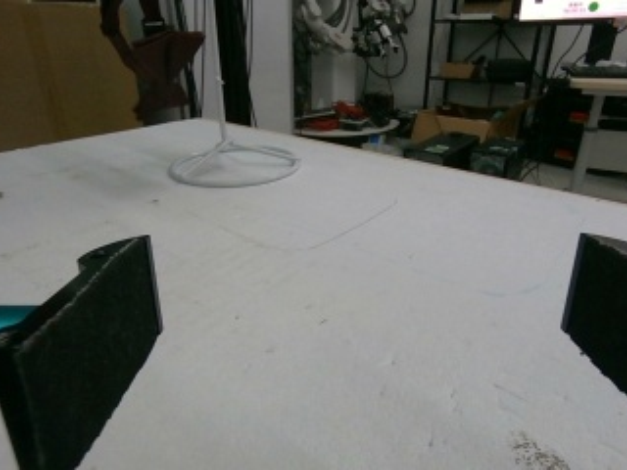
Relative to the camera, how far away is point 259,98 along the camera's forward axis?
2369mm

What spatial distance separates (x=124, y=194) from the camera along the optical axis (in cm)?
39.0

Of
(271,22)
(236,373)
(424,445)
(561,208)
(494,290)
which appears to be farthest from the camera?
(271,22)

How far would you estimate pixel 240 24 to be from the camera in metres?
1.189

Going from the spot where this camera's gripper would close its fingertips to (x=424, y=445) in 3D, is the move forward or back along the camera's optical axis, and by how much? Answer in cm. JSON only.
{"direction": "forward", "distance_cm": 4.0}

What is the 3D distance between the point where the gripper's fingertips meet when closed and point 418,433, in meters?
0.086

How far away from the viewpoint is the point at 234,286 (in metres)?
0.248

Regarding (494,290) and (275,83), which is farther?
(275,83)

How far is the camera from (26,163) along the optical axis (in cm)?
48.8

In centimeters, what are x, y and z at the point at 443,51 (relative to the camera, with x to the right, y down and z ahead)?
(95.0, -133.6, 308.5)

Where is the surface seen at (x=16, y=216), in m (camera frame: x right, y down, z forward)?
(-0.244, -0.015, 0.349)

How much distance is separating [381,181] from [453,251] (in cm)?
14.7

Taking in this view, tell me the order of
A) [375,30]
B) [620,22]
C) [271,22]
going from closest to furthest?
1. [620,22]
2. [271,22]
3. [375,30]

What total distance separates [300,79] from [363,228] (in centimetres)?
280.8

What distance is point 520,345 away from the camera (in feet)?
0.652

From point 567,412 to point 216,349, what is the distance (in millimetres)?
149

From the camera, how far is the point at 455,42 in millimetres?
3030

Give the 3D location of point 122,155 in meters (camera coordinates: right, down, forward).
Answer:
(-0.229, -0.095, 0.511)

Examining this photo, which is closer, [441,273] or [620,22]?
[441,273]

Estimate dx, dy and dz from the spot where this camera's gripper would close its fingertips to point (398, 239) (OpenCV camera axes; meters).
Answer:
(0.051, -0.003, 0.188)

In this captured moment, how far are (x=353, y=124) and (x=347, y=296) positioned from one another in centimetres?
287.8

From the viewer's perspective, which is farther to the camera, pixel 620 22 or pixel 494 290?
pixel 620 22

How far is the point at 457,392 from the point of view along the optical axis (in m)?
0.174

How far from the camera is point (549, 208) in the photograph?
34.6 centimetres

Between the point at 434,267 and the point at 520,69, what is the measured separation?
2.815 meters

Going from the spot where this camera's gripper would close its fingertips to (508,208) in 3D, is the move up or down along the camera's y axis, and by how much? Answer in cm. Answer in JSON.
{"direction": "up", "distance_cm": 2.8}

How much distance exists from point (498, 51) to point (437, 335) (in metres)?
3.243
